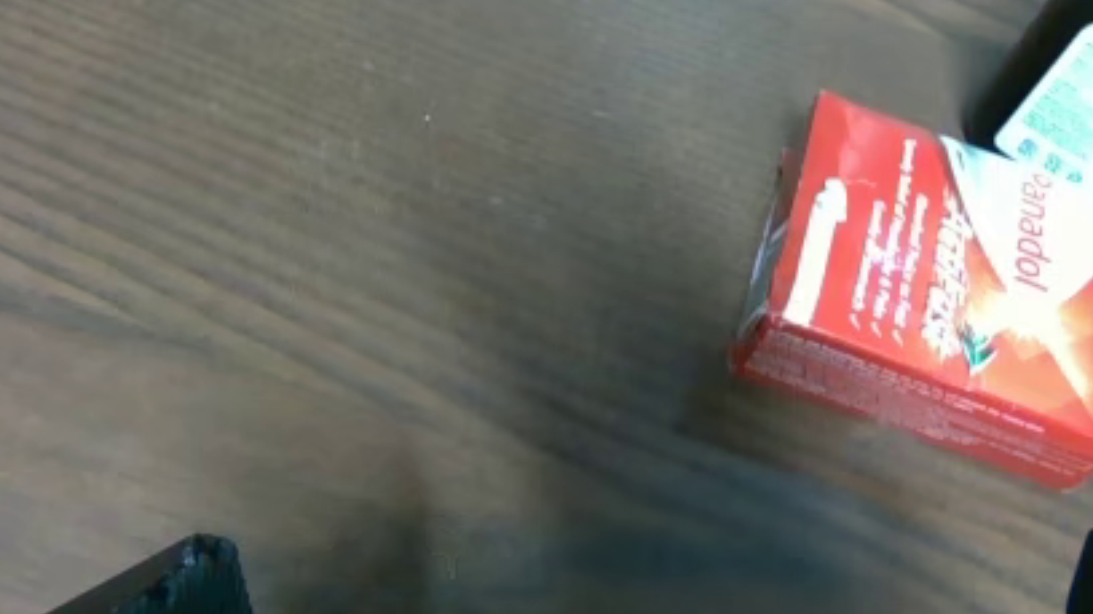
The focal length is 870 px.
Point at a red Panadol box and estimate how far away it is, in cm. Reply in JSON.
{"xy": [933, 312], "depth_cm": 19.4}
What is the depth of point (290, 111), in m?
0.228
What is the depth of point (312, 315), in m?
0.201
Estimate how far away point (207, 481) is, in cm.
18.0
